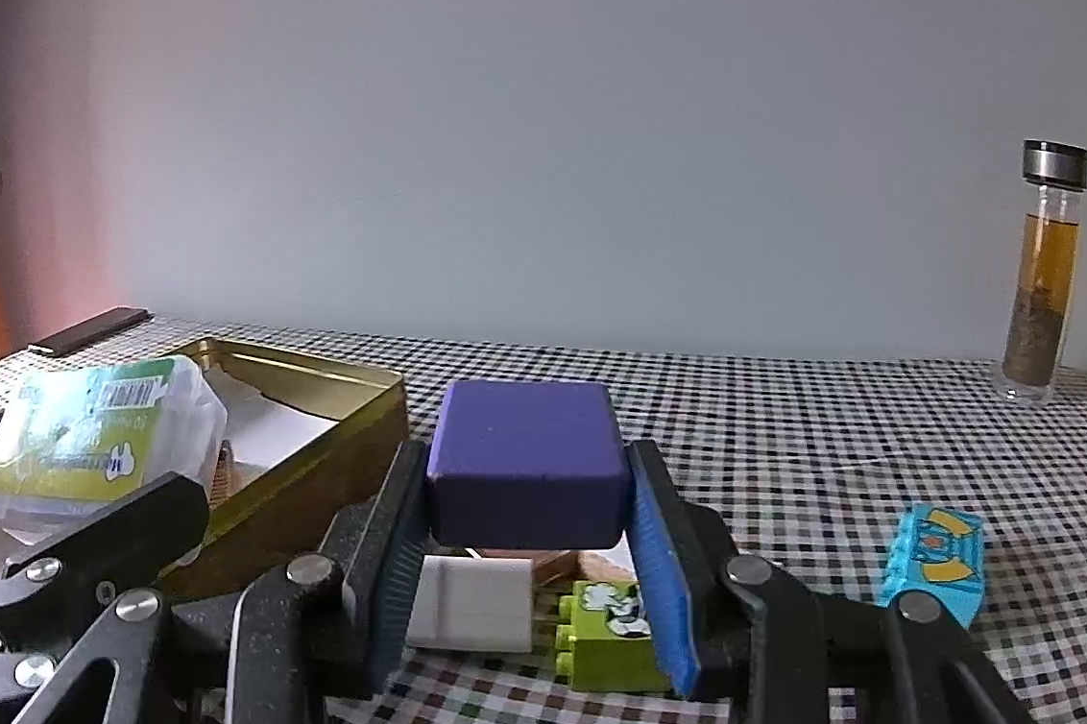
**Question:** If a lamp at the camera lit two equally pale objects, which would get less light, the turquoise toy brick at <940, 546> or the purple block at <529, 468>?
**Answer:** The turquoise toy brick

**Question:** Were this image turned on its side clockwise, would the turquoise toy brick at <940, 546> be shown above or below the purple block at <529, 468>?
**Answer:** Below

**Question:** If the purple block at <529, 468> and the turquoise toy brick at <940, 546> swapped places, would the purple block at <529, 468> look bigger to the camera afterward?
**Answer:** No

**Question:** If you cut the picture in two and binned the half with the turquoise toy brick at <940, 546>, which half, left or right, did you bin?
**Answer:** Right

